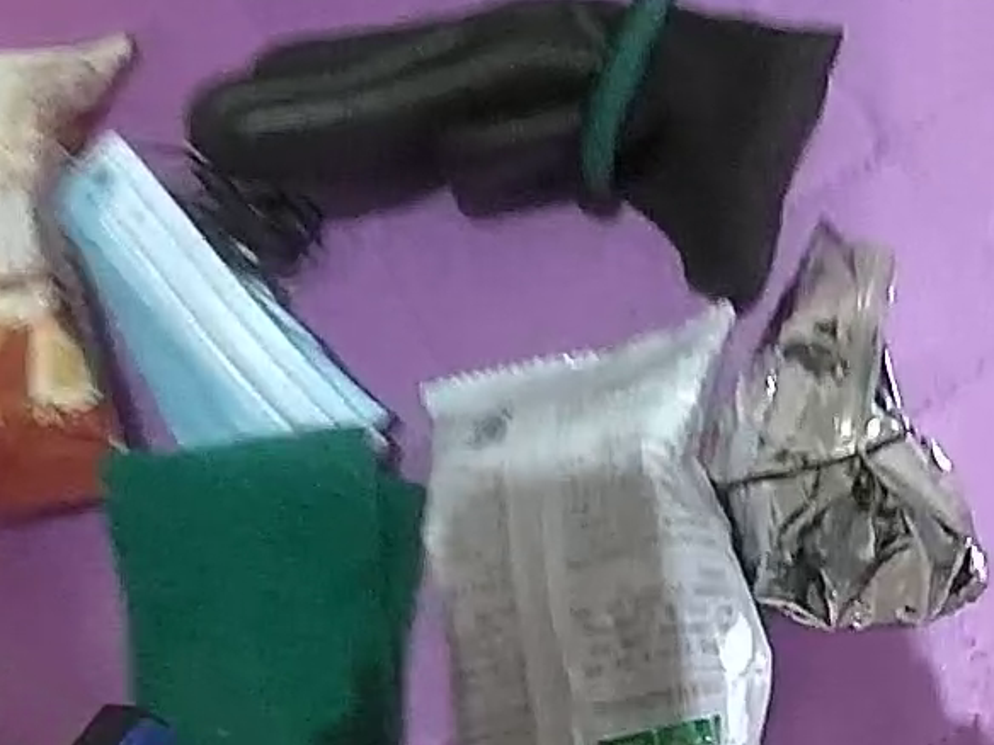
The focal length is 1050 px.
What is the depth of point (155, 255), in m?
0.208
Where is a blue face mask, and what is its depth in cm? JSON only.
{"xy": [218, 356], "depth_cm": 20.8}
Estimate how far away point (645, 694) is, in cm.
17.8
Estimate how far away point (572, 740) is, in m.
0.180
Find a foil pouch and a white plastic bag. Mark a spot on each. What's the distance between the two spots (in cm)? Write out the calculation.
Foil pouch: at (853, 517), depth ≈ 19.2 cm
White plastic bag: at (606, 631), depth ≈ 18.4 cm
Difference in the image plane ≈ 5.0 cm
Depth difference = 19.2 - 18.4 = 0.8 cm
Straight-line distance = √(difference in the image plane² + depth difference²) = √(5.0² + 0.8²) = 5.1 cm
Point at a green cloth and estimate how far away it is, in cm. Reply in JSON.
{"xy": [266, 563], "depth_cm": 20.7}
